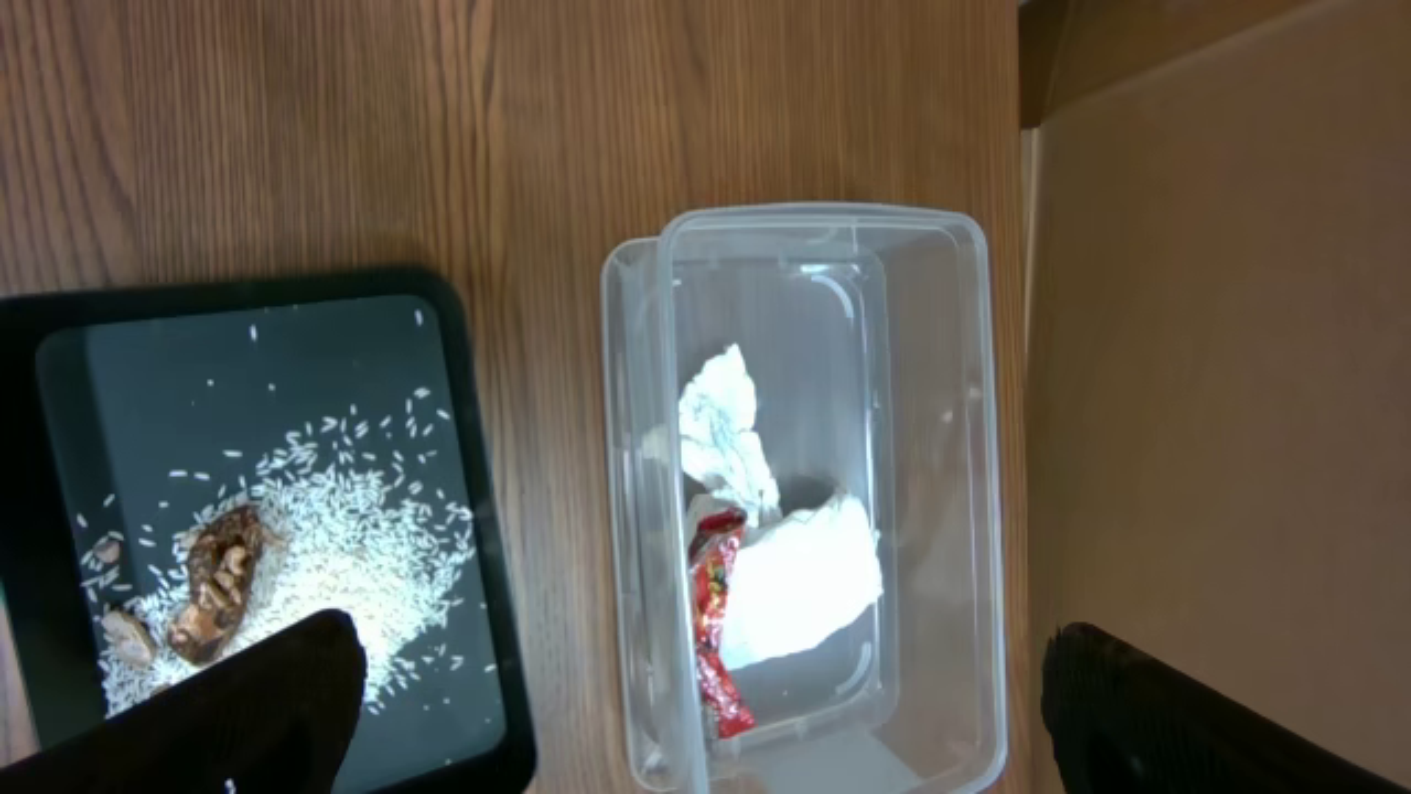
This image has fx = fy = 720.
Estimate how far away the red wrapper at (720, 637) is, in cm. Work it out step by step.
True size ~ 12.7 cm
Endpoints: (716, 515), (725, 738)
Apparent size = sqrt((725 - 716)**2 + (738 - 515)**2) = 223 px
Distance from the camera = focal length * true size / apparent size = 720 * 12.7 / 223 = 41.0 cm
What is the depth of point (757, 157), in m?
0.444
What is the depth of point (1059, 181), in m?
0.566
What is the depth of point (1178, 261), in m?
0.471
